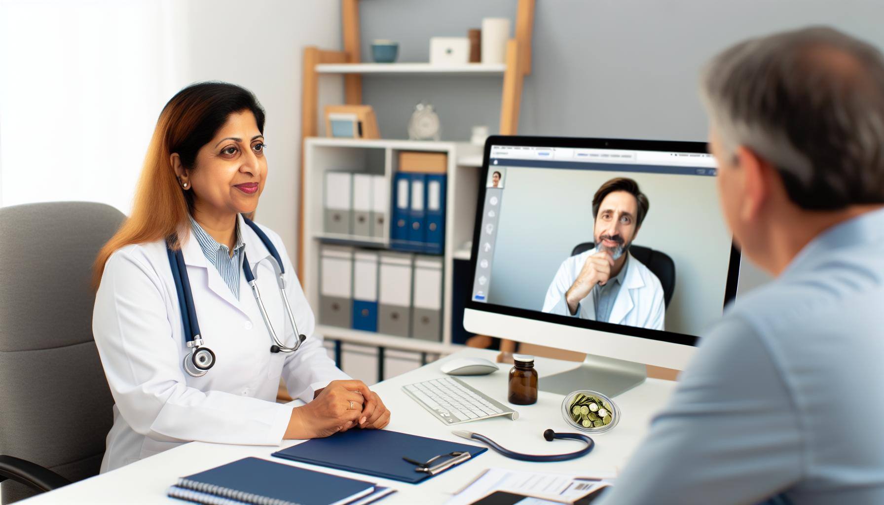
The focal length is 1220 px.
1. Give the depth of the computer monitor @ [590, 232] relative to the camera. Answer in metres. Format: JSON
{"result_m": 2.16}
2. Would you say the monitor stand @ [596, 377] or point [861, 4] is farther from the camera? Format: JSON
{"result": "point [861, 4]"}
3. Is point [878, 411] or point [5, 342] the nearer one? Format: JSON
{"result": "point [878, 411]"}
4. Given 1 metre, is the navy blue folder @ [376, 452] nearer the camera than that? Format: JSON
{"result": false}
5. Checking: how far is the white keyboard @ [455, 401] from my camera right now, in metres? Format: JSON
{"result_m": 2.09}
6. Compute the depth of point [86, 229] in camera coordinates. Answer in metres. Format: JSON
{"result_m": 2.18}
